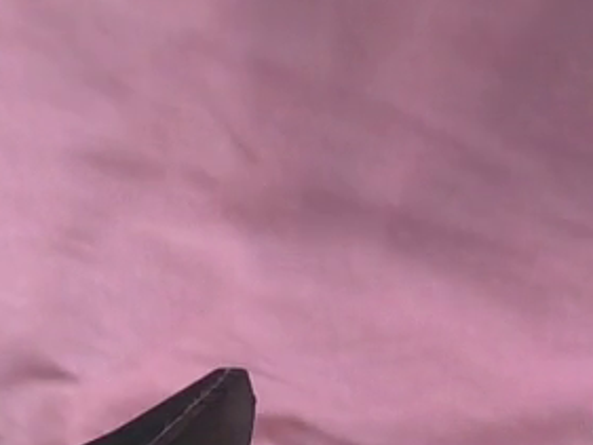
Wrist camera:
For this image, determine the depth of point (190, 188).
0.185 m
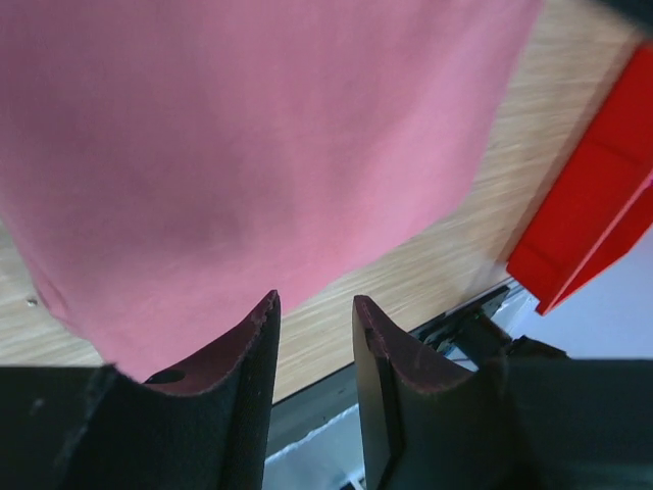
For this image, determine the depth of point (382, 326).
0.105 m
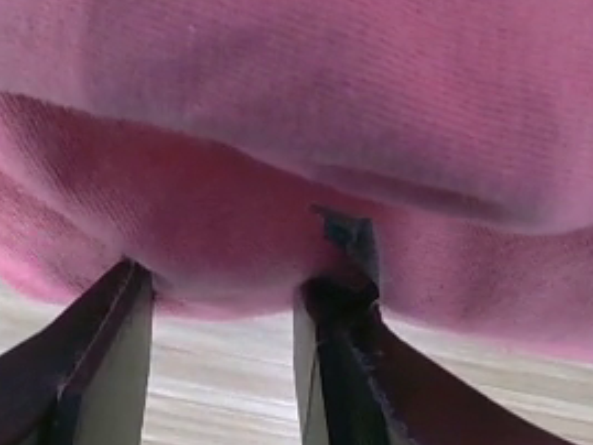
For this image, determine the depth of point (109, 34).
0.091 m
